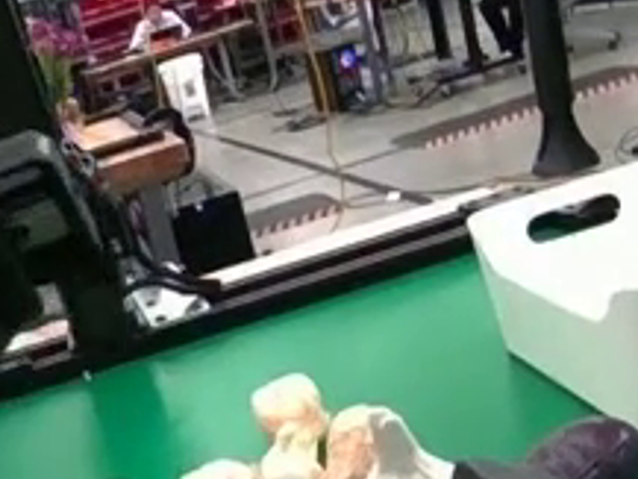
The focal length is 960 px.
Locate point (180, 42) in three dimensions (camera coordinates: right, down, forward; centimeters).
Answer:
(-69.4, -97.3, 493.2)

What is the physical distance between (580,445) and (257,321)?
0.433 metres

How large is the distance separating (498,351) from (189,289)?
29.8cm

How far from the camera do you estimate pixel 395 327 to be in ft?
2.349

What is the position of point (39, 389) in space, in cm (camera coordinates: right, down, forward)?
(-23.1, 12.3, 78.4)

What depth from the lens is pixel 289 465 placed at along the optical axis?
493 millimetres

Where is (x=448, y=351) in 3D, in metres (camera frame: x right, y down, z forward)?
(0.079, 0.072, 0.656)

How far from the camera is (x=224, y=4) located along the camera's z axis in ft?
16.379

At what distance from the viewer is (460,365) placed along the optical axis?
0.623m

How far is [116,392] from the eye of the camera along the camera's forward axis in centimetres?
73.0

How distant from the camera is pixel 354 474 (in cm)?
47.3

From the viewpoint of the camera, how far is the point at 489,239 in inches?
24.71

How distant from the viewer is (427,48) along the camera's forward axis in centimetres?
526.0

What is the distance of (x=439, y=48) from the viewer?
17.042 feet

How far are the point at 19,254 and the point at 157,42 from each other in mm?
4767
